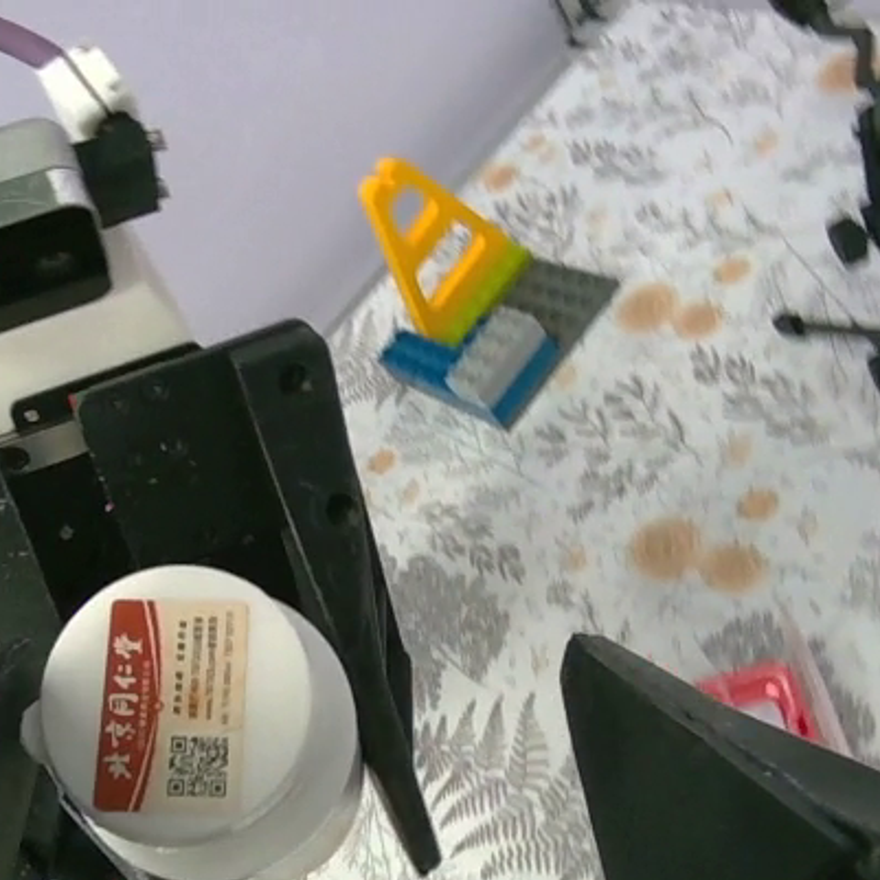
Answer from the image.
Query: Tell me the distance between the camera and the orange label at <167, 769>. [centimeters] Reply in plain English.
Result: In camera coordinates, the orange label at <167, 769> has a depth of 12.8 centimetres.
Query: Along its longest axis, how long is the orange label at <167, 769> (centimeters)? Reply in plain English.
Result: The actual length of the orange label at <167, 769> is close to 2.8 centimetres.
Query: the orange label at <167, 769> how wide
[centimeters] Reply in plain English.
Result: In reality, the orange label at <167, 769> is 1.9 centimetres wide.
